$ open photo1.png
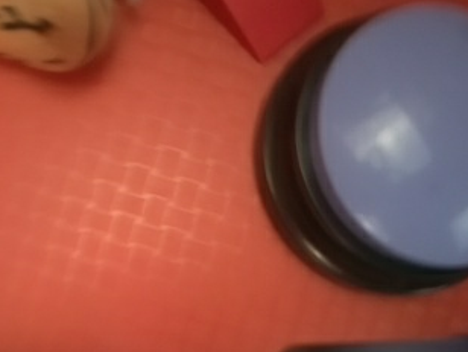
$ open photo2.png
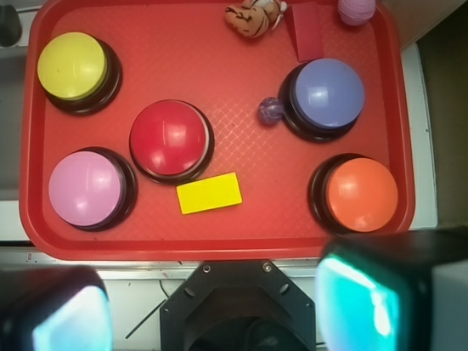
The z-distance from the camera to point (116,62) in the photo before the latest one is 16.9 centimetres.
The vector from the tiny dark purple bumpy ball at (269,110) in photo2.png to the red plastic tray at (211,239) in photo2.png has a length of 14.3 centimetres.
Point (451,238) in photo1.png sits 14.2 centimetres from the camera.
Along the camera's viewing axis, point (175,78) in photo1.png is 17.1 centimetres out.
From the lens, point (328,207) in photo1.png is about 14.4 centimetres away.
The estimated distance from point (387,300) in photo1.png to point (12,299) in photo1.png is 12.3 centimetres.
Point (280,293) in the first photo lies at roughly 16.5 centimetres from the camera.
